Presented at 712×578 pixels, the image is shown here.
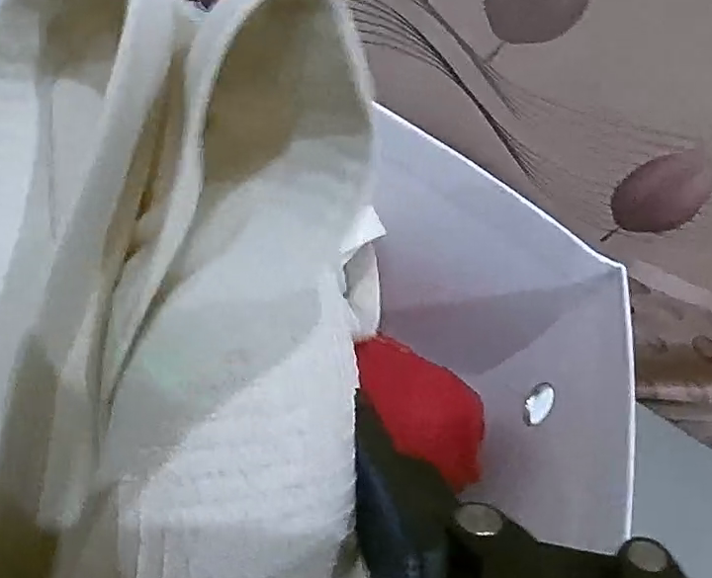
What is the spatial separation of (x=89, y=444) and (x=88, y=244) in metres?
0.026

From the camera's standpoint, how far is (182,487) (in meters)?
0.076

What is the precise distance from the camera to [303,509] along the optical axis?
0.088m

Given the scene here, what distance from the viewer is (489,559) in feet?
0.252

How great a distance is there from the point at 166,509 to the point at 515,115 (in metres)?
0.331

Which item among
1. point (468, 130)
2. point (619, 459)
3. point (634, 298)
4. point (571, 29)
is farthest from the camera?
point (634, 298)

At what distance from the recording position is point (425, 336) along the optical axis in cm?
27.6

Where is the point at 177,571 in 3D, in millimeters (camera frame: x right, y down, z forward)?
(-22, 39, 75)

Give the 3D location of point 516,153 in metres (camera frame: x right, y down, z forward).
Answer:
(0.105, -0.082, 0.374)

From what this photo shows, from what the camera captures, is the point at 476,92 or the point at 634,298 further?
the point at 634,298

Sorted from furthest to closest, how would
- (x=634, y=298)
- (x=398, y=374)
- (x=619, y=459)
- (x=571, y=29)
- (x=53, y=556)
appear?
(x=634, y=298)
(x=571, y=29)
(x=398, y=374)
(x=619, y=459)
(x=53, y=556)

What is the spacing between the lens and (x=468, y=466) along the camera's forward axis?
21.4cm

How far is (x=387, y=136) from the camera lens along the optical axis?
20.8cm

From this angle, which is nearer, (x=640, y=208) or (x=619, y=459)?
(x=619, y=459)

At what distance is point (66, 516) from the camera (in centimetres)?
6.8

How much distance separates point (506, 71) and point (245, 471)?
1.002 ft

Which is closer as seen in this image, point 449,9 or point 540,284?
point 540,284

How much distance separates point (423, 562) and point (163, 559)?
0.035 meters

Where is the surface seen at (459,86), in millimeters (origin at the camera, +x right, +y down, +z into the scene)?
(65, -116, 344)

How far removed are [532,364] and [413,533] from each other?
18.5 centimetres

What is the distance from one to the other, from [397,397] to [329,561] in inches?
4.76

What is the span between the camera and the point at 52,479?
0.068m

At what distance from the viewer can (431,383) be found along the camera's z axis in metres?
0.222
